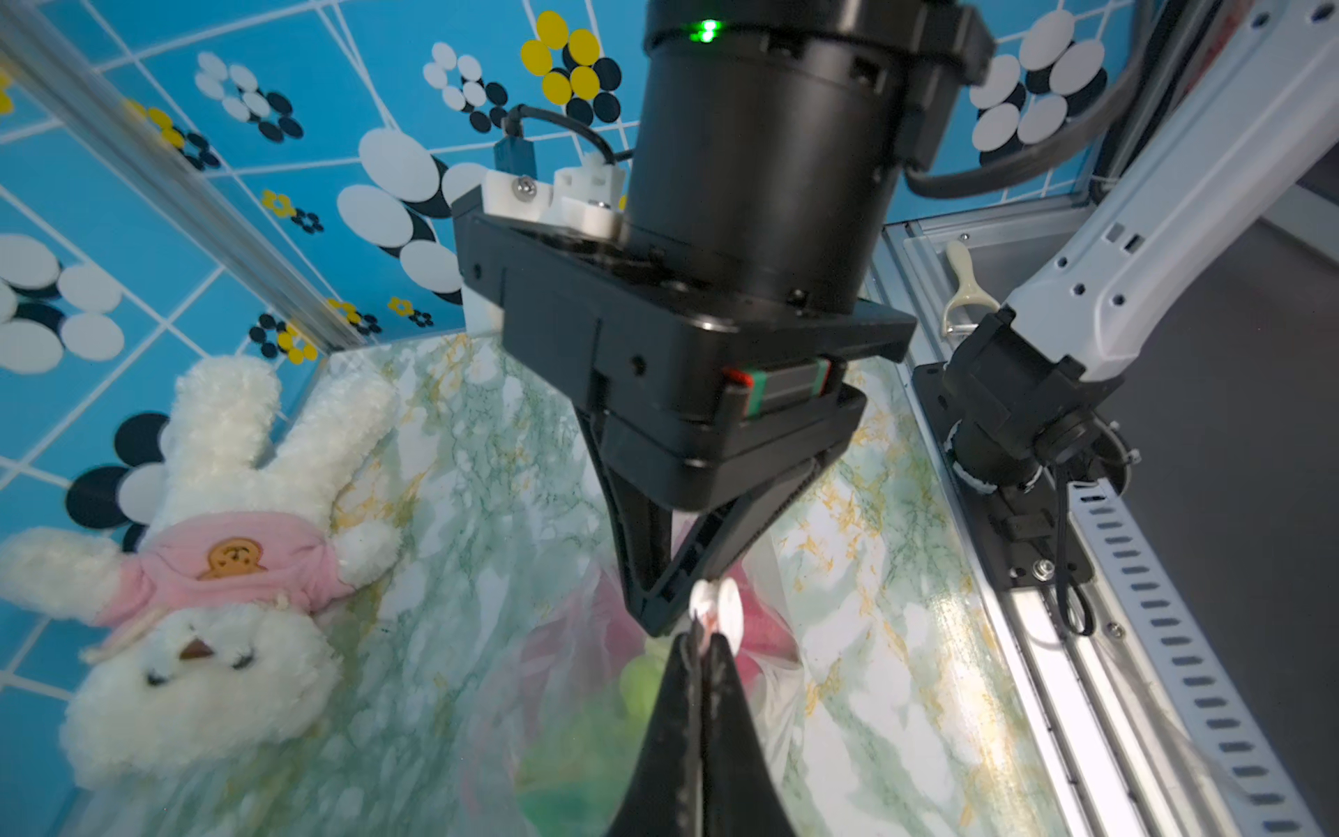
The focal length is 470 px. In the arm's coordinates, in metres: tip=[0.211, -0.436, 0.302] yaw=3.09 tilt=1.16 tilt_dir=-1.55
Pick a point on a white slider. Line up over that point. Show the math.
White slider: pixel (720, 605)
Going straight down, the gripper lands at: (767, 759)
Gap right in the image ~ 0.003 m
Gap up in the image ~ 0.015 m
Image right, in the arm's axes = (cos(yaw), sin(yaw)) = (cos(3.09), sin(3.09)) = (-0.999, 0.052)
Image up, in the arm's axes = (-sin(yaw), cos(yaw)) = (-0.052, -0.999)
Move = gap right * image right + gap up * image up = 0.003 * (-0.999, 0.052) + 0.015 * (-0.052, -0.999) = (-0.004, -0.015) m
Target = tip + move = (0.211, -0.436) + (-0.004, -0.015) = (0.207, -0.451) m
Length of the move = sqrt((-0.004)**2 + (-0.015)**2) = 0.016 m
Lined up before the move (within 0.02 m)? 0.016 < 0.02, so yes
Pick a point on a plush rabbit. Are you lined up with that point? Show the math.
Plush rabbit: pixel (217, 580)
Going straight down, the gripper lands at: (767, 759)
Gap right in the image ~ -0.393 m
Gap up in the image ~ 0.101 m
Image right, in the arm's axes = (cos(yaw), sin(yaw)) = (cos(3.09), sin(3.09)) = (-0.999, 0.052)
Image up, in the arm's axes = (-sin(yaw), cos(yaw)) = (-0.052, -0.999)
Move = gap right * image right + gap up * image up = -0.393 * (-0.999, 0.052) + 0.101 * (-0.052, -0.999) = (0.387, -0.121) m
Target = tip + move = (0.211, -0.436) + (0.387, -0.121) = (0.598, -0.557) m
Length of the move = sqrt(0.387**2 + (-0.121)**2) = 0.405 m
Lined up (within 0.02 m)? 0.405 >= 0.02, so no
